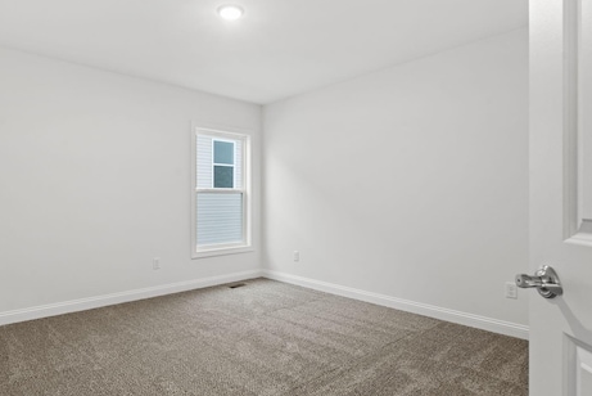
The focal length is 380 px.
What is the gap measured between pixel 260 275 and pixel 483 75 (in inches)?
139

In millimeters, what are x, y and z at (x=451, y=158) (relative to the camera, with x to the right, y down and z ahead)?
(1372, -350, 3636)

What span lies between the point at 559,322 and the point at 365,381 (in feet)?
5.75

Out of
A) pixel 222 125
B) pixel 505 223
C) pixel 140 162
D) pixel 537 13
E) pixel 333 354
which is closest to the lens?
pixel 537 13

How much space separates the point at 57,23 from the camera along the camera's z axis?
2778 millimetres

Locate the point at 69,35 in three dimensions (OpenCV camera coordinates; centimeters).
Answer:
(-187, -134, 298)

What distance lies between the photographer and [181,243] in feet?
14.6

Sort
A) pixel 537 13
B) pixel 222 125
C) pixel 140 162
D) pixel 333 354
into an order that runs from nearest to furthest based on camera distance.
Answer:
pixel 537 13
pixel 333 354
pixel 140 162
pixel 222 125

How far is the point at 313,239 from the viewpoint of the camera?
474cm

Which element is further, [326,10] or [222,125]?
[222,125]

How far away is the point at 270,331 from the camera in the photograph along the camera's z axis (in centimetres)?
320

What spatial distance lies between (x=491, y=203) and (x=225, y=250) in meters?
3.03

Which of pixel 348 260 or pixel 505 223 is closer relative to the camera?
pixel 505 223

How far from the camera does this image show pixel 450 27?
3.18m

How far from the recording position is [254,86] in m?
4.57

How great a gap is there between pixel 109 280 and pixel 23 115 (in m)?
1.80

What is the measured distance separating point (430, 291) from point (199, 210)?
2781 millimetres

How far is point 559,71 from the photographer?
0.85m

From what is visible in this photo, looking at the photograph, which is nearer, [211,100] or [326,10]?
[326,10]

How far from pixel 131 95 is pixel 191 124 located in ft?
2.59

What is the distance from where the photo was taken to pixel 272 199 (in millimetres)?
5266

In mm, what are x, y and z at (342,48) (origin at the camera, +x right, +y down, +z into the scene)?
(393, -1336, 3513)

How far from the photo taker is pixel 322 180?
4.64 m
